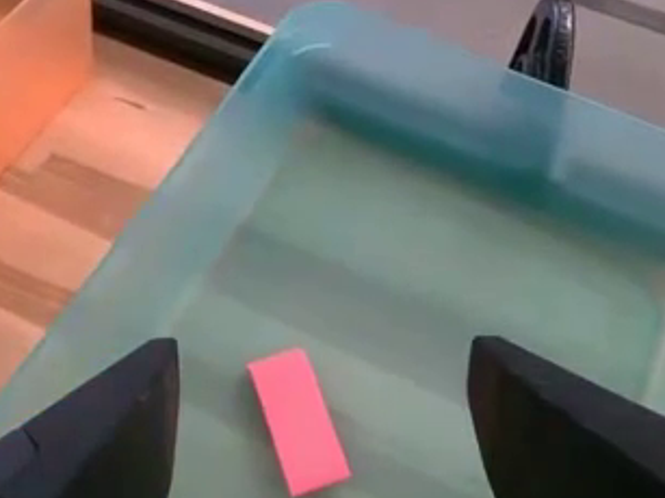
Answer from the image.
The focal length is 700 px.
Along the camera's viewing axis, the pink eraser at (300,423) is 24.1 cm out.
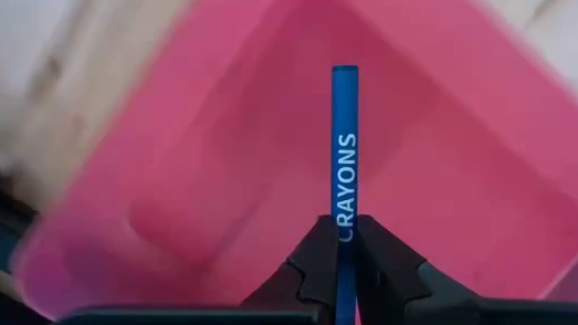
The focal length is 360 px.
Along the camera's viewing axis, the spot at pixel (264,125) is 19.2 cm out.
